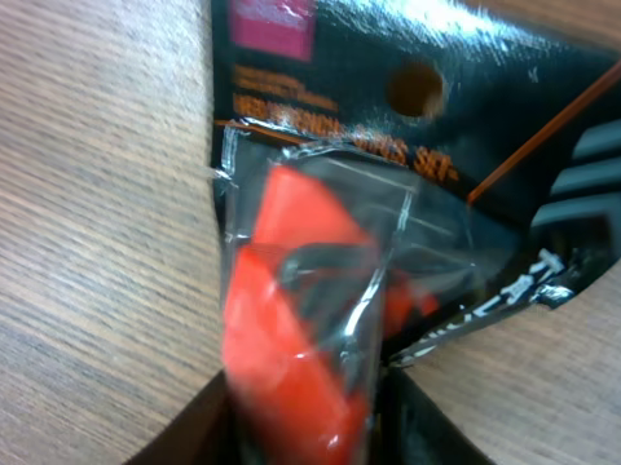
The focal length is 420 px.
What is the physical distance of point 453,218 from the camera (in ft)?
0.263

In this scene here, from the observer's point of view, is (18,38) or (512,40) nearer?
(512,40)

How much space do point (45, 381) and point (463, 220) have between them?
126 mm

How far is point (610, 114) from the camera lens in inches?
2.84

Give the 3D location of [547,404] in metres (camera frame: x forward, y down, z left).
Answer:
(0.092, 0.039, -0.053)

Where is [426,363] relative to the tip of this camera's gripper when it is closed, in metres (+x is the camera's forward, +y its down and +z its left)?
(0.002, -0.004, -0.026)

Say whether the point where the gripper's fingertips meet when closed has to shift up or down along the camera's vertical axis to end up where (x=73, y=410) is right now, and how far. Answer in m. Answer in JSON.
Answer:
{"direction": "down", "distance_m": 0.019}

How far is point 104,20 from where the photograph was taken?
3.76 inches

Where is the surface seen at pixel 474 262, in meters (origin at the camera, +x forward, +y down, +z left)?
(0.080, 0.006, -0.031)

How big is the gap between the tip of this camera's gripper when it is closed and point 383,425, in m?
0.019

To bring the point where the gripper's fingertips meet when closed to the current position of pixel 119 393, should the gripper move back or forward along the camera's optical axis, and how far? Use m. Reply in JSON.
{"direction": "forward", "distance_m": 0.025}

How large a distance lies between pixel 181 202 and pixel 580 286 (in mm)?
89

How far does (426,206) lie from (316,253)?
2.3 cm

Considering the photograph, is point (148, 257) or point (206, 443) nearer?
point (206, 443)

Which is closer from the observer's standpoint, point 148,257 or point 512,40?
point 512,40

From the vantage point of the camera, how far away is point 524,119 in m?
0.075

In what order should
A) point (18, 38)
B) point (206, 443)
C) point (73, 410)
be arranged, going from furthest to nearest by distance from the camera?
point (73, 410)
point (18, 38)
point (206, 443)

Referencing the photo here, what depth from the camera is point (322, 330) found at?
72 millimetres

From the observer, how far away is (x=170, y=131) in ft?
0.321

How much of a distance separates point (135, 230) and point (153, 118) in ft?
0.093

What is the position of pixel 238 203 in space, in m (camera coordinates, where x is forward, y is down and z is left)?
(0.090, -0.006, 0.015)

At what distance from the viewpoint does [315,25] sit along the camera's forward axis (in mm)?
79

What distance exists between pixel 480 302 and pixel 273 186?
0.046m

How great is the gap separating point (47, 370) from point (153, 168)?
73 mm

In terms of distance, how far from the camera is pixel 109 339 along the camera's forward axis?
11.6cm

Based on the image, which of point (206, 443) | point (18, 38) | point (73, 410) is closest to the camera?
point (206, 443)

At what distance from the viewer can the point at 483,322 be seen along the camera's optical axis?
0.280ft
